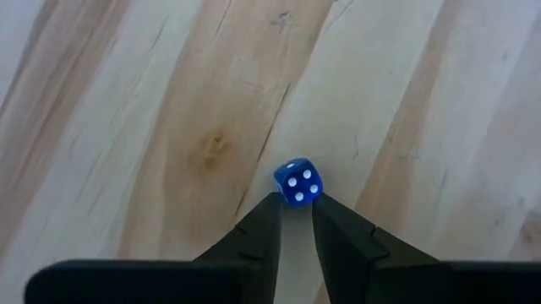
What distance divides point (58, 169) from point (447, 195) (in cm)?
16.4

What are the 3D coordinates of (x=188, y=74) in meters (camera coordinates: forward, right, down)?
(0.100, -0.031, -0.029)

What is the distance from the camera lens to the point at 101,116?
9.5 centimetres

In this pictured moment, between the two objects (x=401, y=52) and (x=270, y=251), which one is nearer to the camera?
(x=270, y=251)

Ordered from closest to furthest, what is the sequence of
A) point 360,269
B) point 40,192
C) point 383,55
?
point 360,269 < point 40,192 < point 383,55

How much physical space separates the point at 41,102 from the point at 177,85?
45 mm

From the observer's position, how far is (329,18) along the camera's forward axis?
0.356 feet

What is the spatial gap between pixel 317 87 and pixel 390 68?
0.03 meters

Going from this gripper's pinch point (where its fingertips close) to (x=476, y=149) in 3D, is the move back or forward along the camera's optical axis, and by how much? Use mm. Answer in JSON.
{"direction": "forward", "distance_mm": 22}

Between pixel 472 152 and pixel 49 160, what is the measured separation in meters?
0.18

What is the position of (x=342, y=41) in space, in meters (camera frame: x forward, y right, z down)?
(0.111, 0.028, -0.046)

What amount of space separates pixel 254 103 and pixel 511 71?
0.413 feet

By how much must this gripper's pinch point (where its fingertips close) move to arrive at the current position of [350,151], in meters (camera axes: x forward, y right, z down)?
(0.008, 0.023, -0.020)

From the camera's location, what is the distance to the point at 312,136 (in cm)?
11.3

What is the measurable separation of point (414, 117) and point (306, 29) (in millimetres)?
62

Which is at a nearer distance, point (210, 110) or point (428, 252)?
point (210, 110)

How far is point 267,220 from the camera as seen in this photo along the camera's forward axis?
0.08 meters

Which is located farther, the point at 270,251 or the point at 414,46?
the point at 414,46

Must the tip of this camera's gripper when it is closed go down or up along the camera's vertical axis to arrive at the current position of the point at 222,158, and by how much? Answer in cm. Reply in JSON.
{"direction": "up", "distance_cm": 1.8}

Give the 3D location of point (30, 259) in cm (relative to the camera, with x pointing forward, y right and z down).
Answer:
(9.6, -8.6, 3.7)

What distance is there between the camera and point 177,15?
9.7cm

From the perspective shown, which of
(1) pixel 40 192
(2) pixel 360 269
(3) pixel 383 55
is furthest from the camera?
(3) pixel 383 55

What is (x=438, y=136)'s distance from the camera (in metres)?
0.13

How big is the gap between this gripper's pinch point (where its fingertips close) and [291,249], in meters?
0.02

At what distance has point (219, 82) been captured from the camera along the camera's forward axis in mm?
103

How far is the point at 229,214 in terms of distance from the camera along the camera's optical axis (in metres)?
0.11

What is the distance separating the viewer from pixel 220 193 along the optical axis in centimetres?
10.8
